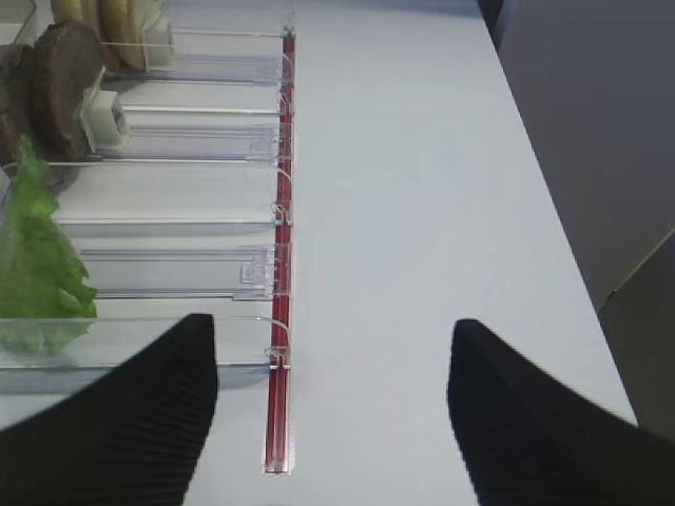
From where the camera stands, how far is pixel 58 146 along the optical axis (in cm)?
32.9

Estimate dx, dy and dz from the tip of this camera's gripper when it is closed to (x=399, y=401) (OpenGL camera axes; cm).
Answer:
(3.5, -7.2, -18.2)

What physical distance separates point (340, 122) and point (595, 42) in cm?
37.5

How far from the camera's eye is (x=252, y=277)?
1.114ft

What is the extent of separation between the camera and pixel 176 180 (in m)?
0.379

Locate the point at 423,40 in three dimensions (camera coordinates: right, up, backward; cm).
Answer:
(8.2, 19.6, -51.4)

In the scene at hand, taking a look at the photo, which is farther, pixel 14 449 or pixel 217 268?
pixel 217 268

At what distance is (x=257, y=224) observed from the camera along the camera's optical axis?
359 mm

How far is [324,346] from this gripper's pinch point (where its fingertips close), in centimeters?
19.9

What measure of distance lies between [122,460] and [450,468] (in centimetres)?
24.9

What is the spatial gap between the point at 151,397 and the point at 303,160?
12.86 inches

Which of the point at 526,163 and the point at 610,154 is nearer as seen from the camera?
the point at 526,163

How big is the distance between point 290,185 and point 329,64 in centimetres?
15.4

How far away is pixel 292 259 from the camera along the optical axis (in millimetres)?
346

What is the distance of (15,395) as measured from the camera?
28.9 cm

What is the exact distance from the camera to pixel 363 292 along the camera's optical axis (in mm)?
340

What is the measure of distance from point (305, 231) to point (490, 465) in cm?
27.3

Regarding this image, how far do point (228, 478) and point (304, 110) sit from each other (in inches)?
11.17

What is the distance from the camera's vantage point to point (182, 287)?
1.082 ft

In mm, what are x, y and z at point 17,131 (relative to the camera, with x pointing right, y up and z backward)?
(-180, 59, -290)

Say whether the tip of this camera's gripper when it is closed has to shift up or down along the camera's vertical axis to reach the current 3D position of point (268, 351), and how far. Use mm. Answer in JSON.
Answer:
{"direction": "down", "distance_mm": 43}

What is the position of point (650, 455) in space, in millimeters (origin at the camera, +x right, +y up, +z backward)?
(39, -28, -66)

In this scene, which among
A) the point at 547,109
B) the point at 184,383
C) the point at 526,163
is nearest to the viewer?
the point at 184,383

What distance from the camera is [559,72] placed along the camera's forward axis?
64.5cm

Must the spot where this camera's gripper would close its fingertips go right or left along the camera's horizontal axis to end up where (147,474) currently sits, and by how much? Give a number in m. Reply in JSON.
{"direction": "left", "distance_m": 0.030}

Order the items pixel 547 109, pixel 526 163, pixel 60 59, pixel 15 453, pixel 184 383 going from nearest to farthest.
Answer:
pixel 15 453 → pixel 184 383 → pixel 60 59 → pixel 526 163 → pixel 547 109

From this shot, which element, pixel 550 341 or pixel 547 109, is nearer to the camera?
pixel 550 341
